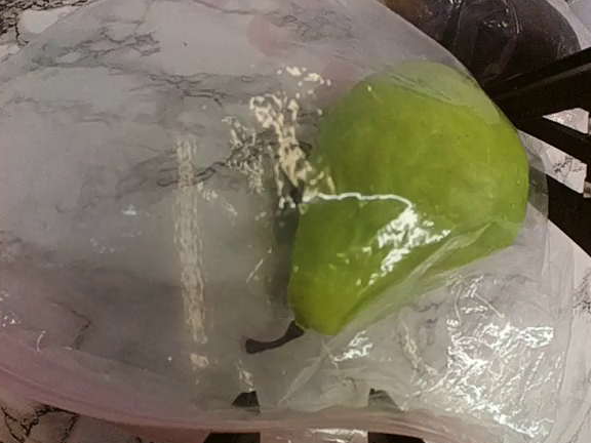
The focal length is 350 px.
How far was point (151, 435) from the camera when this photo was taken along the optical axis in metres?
0.093

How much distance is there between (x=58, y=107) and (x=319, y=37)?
119 mm

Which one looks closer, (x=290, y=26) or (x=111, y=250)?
(x=111, y=250)

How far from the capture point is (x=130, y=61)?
0.115 metres

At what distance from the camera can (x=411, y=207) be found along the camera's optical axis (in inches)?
3.51

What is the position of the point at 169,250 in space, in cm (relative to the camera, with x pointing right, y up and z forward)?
(-4.1, -0.9, 10.9)

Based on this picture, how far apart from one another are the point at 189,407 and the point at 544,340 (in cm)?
21.5

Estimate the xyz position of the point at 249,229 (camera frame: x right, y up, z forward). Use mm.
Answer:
(-16, -3, 121)

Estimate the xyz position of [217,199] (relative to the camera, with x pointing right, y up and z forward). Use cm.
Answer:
(-2.7, 0.8, 11.8)

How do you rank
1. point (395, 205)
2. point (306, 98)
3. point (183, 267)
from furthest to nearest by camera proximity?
point (306, 98)
point (183, 267)
point (395, 205)

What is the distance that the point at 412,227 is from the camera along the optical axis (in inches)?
3.50

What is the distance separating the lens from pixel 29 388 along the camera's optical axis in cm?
8.0

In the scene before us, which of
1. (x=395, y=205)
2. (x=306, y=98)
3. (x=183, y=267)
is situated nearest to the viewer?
(x=395, y=205)

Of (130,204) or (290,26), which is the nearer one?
(130,204)

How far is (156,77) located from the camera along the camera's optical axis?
0.386ft

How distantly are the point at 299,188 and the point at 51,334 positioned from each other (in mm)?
102

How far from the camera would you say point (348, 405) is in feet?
0.394

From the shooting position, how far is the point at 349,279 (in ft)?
0.289

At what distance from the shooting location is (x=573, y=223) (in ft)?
0.303

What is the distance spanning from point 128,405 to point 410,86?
0.446 feet

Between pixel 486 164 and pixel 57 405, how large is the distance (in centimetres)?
15.4

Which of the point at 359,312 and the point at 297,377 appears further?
the point at 297,377

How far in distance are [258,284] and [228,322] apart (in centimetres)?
1.7
